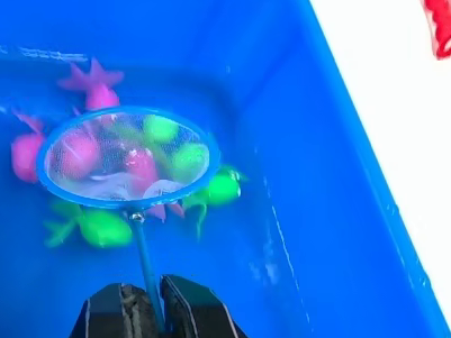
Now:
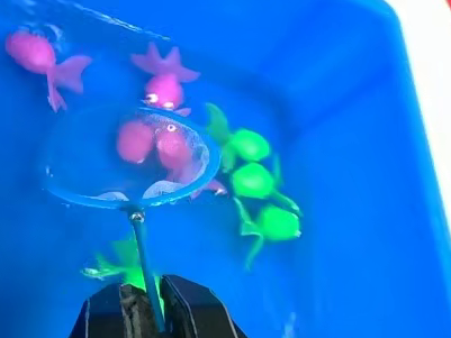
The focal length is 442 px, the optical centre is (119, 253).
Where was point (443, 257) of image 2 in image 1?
[384, 211]
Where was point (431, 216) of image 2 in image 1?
[370, 170]
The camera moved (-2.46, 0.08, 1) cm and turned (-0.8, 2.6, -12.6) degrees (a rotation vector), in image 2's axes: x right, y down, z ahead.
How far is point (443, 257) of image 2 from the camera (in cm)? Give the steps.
In image 1: (384, 211)
Lens distortion: too large to triangulate
Estimated depth ≈ 16.6 cm
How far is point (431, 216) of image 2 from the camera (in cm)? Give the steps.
In image 1: (370, 170)
Lens distortion: too large to triangulate
Estimated depth ≈ 17.3 cm
